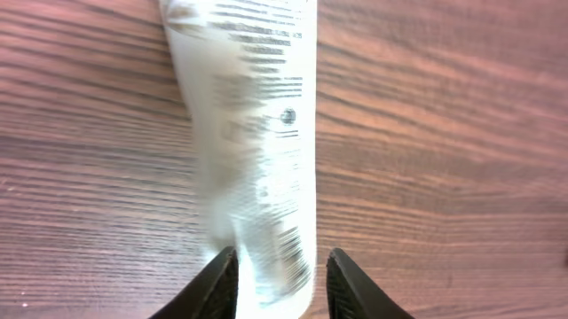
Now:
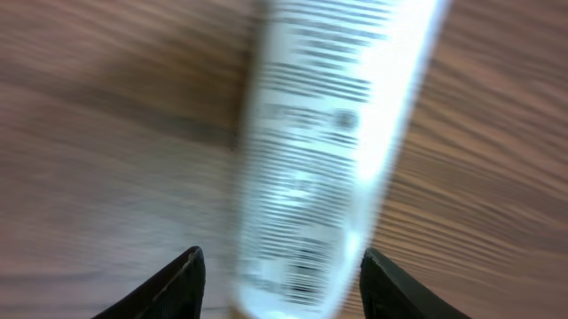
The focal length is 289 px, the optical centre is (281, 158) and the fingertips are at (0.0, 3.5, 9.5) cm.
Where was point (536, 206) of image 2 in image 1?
[453, 171]
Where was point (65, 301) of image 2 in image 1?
out of view
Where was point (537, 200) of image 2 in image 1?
[453, 166]
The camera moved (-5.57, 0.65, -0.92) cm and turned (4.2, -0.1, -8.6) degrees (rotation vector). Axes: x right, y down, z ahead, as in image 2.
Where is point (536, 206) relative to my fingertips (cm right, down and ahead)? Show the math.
Same point in image 1: (453, 171)
Lens distortion: small
With the camera's turn undone = (453, 171) rotated by (-4.2, 0.1, 8.6) degrees = (450, 218)
Disparity in x = 450 - 536 = -86 px
Pixels from centre = 450 - 281 = 169 px
Depth = (focal length * move right - pixels from centre * move ahead) / disparity = (289 * (-5.57) - 169 * (-0.92)) / (-86) = (-1609.73 - (-155.48)) / (-86) = -1454.25 / (-86) = 16.9 cm
Right of the camera ~ 15.1 cm
Down from the camera ~ 2.9 cm
From the fingertips = (right, down, depth) - fingertips = (15.1, 2.9, 16.9) - (0.0, 3.5, 9.5) = (15.1, -0.6, 7.4) cm
Would closing now pinch that exact spot? no
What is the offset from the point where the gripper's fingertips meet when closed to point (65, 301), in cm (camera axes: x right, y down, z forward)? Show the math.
Same point in image 1: out of view, so can't triangulate
Depth by eye ~ 14.7 cm
Right of the camera ~ -11.1 cm
Down from the camera ~ 7.4 cm
From the fingertips = (right, down, depth) - fingertips = (-11.1, 7.4, 14.7) - (0.0, 3.5, 9.5) = (-11.1, 3.9, 5.2) cm
Would closing now pinch that exact spot? no
